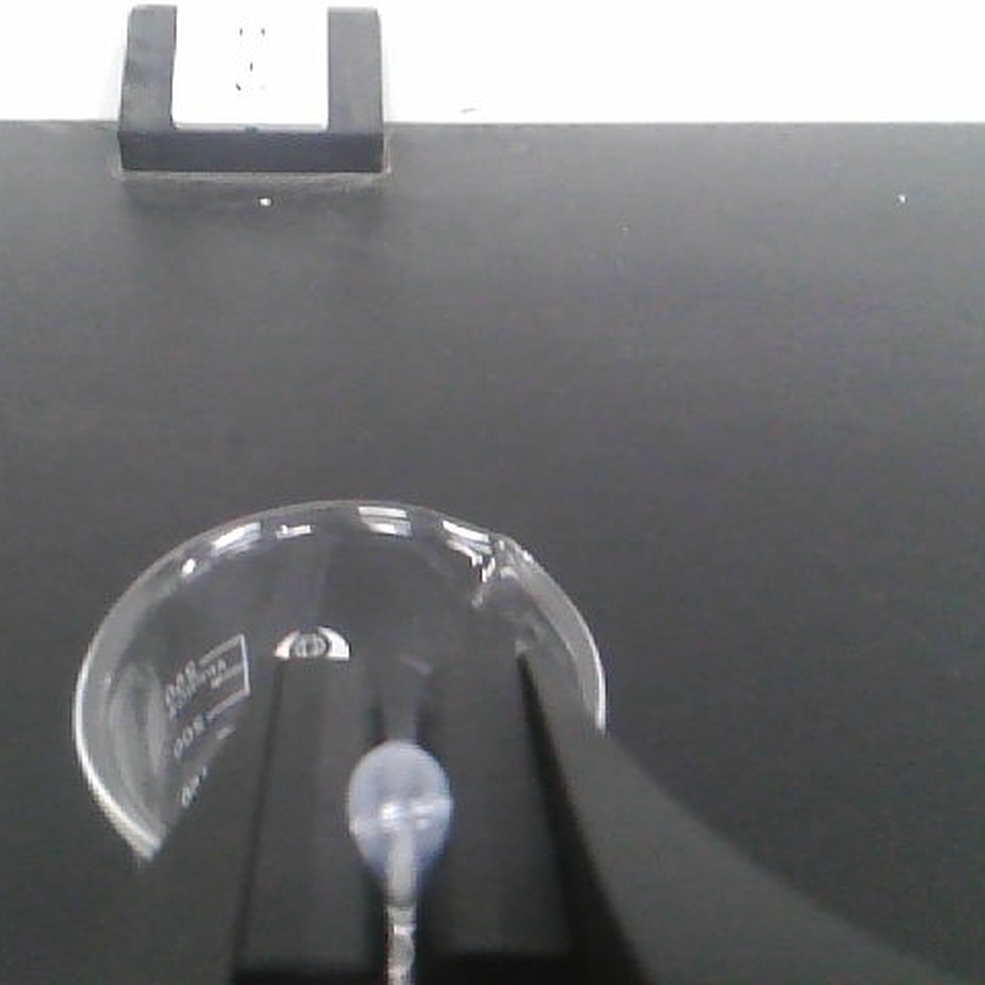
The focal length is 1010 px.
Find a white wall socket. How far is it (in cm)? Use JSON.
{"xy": [251, 60], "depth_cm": 56.9}
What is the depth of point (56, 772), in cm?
24.6
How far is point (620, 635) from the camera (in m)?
0.286
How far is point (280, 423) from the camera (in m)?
0.369
